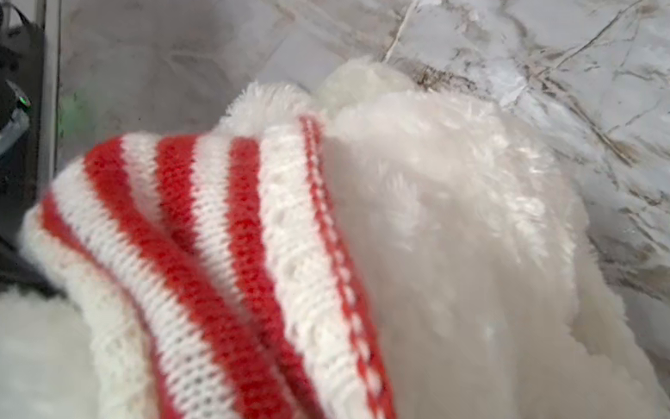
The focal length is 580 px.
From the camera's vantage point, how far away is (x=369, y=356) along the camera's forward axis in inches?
3.83

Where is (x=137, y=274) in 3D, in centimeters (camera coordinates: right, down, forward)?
(-3.7, 1.1, 11.7)

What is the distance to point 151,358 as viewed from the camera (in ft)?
0.355

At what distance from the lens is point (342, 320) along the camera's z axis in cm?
10.1

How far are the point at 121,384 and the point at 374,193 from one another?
0.205ft

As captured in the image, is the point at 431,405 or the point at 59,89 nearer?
the point at 431,405

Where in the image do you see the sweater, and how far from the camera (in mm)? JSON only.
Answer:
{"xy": [223, 338], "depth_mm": 106}

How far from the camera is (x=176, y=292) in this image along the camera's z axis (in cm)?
11.2

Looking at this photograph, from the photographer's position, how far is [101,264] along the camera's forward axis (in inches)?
4.83

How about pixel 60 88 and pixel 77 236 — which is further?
pixel 60 88

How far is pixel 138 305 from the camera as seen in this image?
0.115 m

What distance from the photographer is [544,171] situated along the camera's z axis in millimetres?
173

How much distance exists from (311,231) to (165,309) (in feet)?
0.094

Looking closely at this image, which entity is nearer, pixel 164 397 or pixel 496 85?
pixel 164 397

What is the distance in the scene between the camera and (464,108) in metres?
0.180

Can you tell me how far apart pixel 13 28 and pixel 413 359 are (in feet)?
1.516

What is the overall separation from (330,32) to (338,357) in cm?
34.8

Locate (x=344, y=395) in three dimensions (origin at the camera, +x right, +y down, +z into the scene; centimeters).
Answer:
(0.2, 2.7, 9.7)
